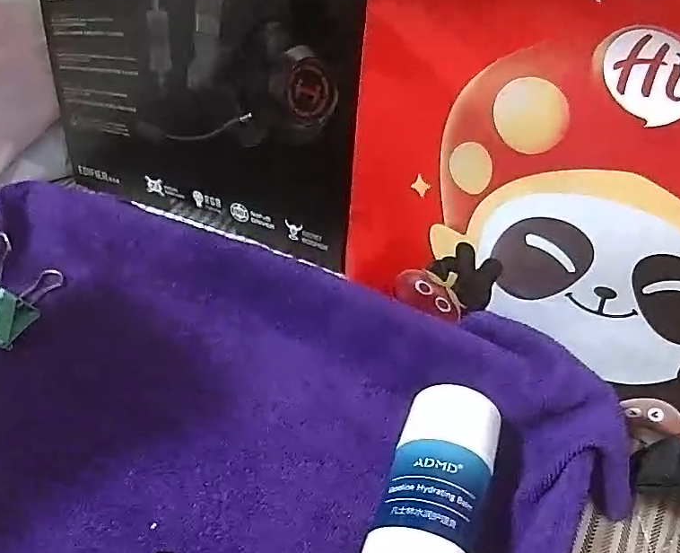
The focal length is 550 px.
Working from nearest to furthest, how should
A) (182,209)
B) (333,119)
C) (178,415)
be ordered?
1. (178,415)
2. (333,119)
3. (182,209)

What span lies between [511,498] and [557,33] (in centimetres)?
17.0

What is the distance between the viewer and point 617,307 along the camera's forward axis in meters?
0.197

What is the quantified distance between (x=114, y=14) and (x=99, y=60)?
0.111ft

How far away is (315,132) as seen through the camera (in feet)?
0.822

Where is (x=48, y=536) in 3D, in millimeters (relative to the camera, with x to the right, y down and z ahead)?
(-111, 92, 170)

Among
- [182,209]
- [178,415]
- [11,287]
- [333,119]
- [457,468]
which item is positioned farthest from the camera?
[182,209]

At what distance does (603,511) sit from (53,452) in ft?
0.764

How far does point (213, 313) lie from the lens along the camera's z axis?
0.836 ft

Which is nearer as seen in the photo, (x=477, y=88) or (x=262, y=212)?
(x=477, y=88)

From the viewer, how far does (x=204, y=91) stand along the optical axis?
26.4 cm

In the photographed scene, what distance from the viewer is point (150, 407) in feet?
0.717

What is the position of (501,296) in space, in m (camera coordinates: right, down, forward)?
(0.066, 0.006, 0.221)

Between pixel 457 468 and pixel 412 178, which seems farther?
pixel 412 178

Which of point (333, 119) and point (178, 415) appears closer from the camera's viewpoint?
point (178, 415)

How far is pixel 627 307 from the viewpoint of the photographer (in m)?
0.195

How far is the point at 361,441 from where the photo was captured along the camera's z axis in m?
0.212

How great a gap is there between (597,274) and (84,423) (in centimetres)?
21.5

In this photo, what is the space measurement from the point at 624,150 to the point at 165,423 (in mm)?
203

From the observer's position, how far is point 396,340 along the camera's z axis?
0.224m

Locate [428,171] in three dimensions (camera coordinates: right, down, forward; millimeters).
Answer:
(34, -42, 214)

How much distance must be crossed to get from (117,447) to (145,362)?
45 millimetres

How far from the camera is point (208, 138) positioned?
0.282m
